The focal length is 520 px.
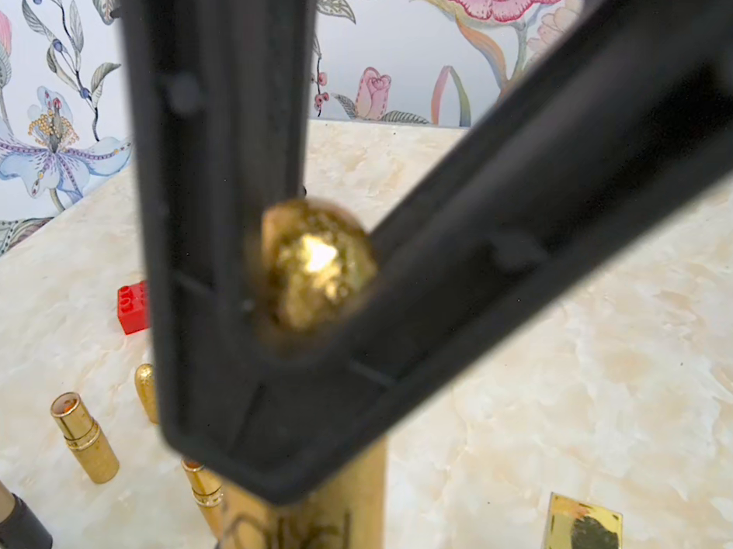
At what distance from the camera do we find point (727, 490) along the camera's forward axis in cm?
28.2

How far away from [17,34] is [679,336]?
648 millimetres

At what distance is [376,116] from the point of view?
0.728 metres

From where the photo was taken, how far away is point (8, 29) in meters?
0.502

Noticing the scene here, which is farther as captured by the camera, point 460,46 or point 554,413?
point 460,46

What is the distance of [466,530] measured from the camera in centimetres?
27.1

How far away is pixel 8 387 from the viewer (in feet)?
1.190

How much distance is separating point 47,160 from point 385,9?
44.0cm

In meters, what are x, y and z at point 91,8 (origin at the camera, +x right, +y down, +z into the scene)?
(-0.334, -0.301, 0.587)

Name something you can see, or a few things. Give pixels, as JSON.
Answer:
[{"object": "gold bullet-shaped lipstick", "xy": [302, 540]}]

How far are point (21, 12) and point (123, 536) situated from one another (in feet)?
1.702

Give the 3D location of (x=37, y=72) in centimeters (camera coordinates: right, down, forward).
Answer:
(-37.0, -21.3, 53.9)

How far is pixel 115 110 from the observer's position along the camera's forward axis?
2.106ft

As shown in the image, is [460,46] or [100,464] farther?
[460,46]

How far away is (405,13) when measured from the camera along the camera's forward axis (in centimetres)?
64.2

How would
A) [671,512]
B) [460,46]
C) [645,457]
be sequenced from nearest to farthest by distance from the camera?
[671,512] < [645,457] < [460,46]

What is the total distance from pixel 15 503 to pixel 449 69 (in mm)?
606

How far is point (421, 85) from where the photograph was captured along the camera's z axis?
68.3 centimetres
